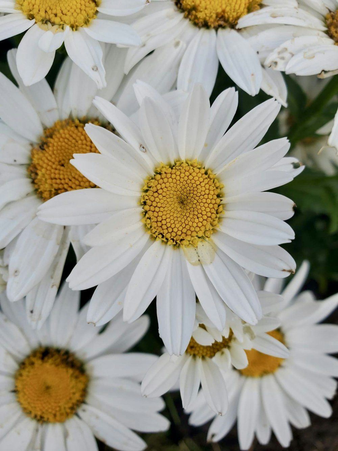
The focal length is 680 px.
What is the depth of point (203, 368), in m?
0.222
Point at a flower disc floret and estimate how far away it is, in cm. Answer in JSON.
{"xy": [182, 203], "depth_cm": 20.5}
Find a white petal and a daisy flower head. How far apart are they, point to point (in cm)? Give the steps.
White petal: at (176, 306), depth ≈ 19.9 cm
Daisy flower head: at (180, 211), depth ≈ 20.5 cm
Offset across the image ≈ 2.8 cm
Depth offset = 20.5 - 19.9 = 0.6 cm
Straight-line distance = √(offset across the image² + depth offset²) = √(2.8² + 0.6²) = 2.9 cm
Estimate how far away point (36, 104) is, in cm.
22.3
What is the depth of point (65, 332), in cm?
25.6
